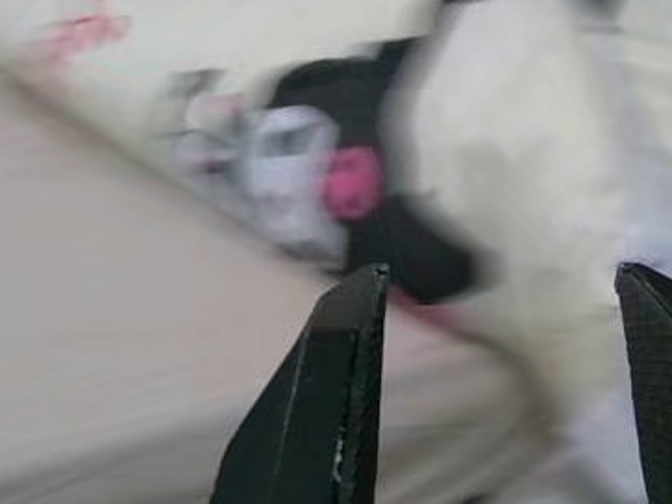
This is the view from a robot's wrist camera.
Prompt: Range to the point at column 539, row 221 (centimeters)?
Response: 35.7

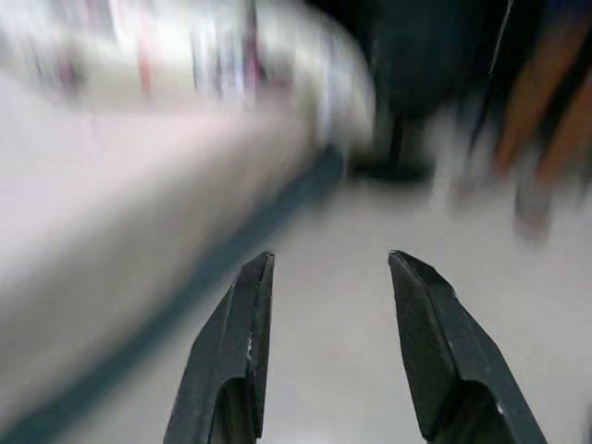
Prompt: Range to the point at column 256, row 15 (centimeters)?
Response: 93.4

